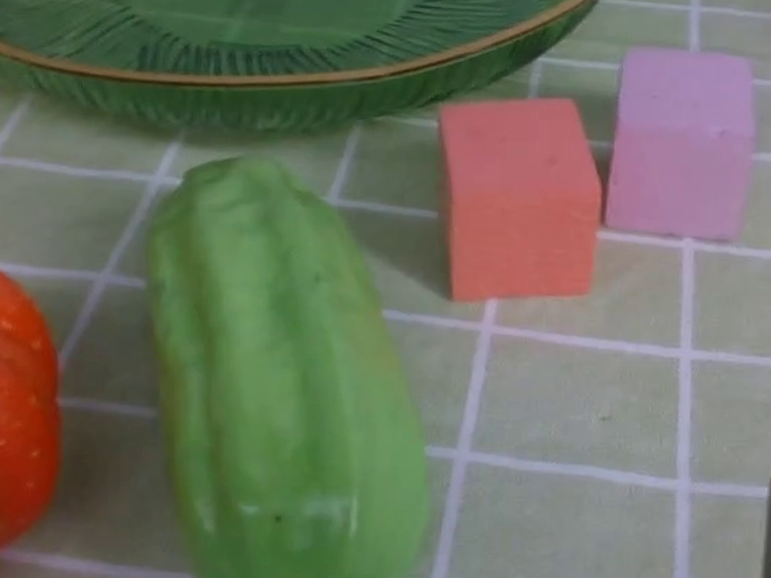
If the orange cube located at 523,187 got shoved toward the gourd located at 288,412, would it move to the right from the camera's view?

no

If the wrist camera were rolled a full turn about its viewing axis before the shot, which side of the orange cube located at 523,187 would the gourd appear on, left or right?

left

